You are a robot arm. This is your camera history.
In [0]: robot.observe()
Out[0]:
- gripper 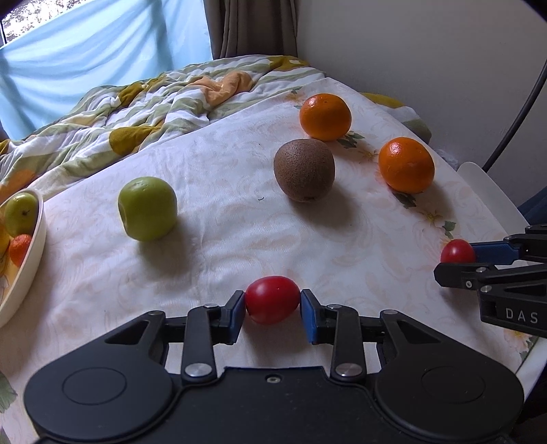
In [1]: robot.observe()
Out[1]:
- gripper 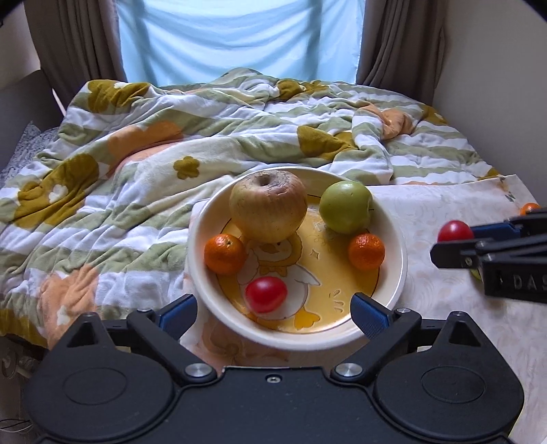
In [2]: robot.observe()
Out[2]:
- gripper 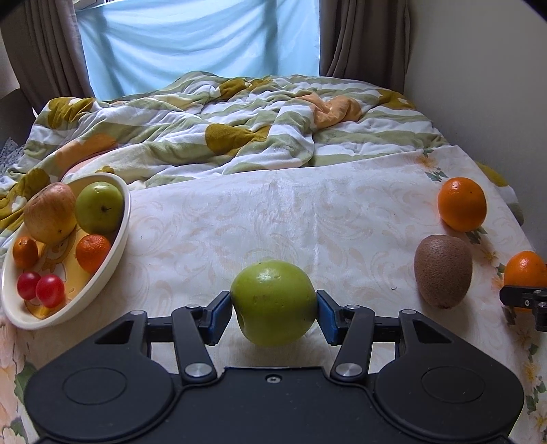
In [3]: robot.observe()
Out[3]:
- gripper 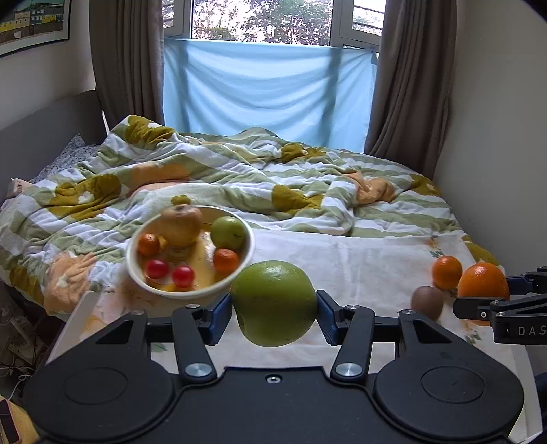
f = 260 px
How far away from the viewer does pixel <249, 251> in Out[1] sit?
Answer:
Roughly 24.2 centimetres.
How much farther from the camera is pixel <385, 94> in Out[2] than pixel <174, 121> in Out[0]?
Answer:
32.1 centimetres.
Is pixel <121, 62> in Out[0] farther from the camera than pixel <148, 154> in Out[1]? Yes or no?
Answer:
Yes.
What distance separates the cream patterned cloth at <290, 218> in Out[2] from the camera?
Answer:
Roughly 23.1 centimetres.
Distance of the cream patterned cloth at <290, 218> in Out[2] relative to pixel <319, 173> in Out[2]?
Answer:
Roughly 8.1 centimetres.
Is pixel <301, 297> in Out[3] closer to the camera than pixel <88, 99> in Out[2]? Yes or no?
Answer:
Yes.
